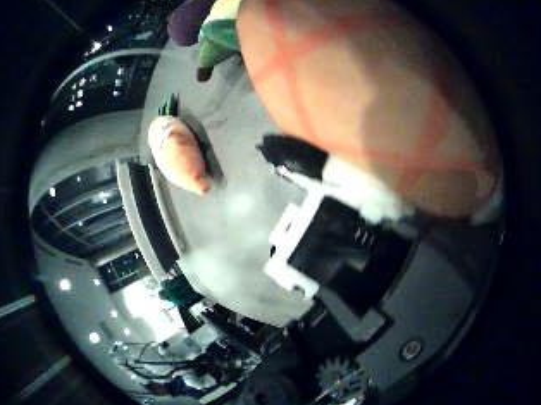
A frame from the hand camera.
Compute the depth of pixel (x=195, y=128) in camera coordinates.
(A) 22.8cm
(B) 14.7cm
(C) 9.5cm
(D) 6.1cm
(B) 14.7cm

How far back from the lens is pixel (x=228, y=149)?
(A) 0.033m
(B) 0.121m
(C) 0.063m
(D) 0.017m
(B) 0.121m

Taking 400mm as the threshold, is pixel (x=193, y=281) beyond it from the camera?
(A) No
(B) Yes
(B) Yes

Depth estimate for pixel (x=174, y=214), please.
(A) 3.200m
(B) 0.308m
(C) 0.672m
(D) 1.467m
(B) 0.308m

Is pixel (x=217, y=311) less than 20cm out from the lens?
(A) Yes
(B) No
(B) No

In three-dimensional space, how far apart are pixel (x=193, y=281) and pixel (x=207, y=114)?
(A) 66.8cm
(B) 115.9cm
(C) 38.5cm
(A) 66.8cm

